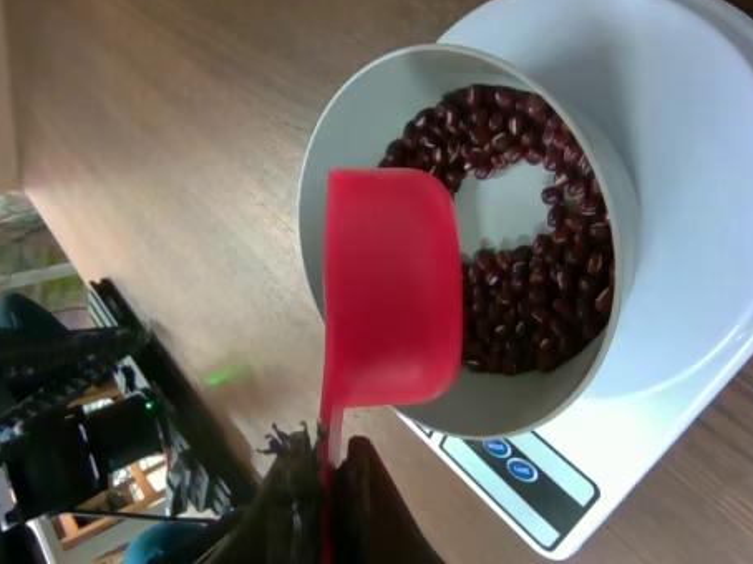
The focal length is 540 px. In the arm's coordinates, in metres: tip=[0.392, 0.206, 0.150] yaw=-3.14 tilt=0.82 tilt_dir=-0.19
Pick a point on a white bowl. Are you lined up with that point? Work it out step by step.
White bowl: pixel (493, 405)
Spot straight below the gripper: (588, 311)
Offset right in the image: about -0.020 m
Offset up in the image: about -0.034 m
Image right, in the arm's axes = (cos(yaw), sin(yaw)) = (cos(-3.14), sin(-3.14)) = (-1.000, -0.002)
Image up, in the arm's axes = (-sin(yaw), cos(yaw)) = (0.002, -1.000)
Move = offset right * image right + offset up * image up = -0.020 * (-1.000, -0.002) + (-0.034) * (0.002, -1.000) = (0.020, 0.034) m
Target = tip + move = (0.392, 0.206) + (0.020, 0.034) = (0.412, 0.240) m
Length of the move = sqrt(0.020^2 + 0.034^2) = 0.039 m
Lined up (within 0.02 m)? 0.039 >= 0.02, so no
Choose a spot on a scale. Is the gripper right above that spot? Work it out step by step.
Scale: pixel (654, 58)
Spot straight below the gripper: (588, 311)
Offset right in the image: about 0.003 m
Offset up in the image: about 0.074 m
Image right, in the arm's axes = (cos(yaw), sin(yaw)) = (cos(-3.14), sin(-3.14)) = (-1.000, -0.002)
Image up, in the arm's axes = (-sin(yaw), cos(yaw)) = (0.002, -1.000)
Move = offset right * image right + offset up * image up = 0.003 * (-1.000, -0.002) + 0.074 * (0.002, -1.000) = (-0.003, -0.074) m
Target = tip + move = (0.392, 0.206) + (-0.003, -0.074) = (0.389, 0.132) m
Length of the move = sqrt((-0.003)^2 + (-0.074)^2) = 0.074 m
Lined up (within 0.02 m)? 0.074 >= 0.02, so no
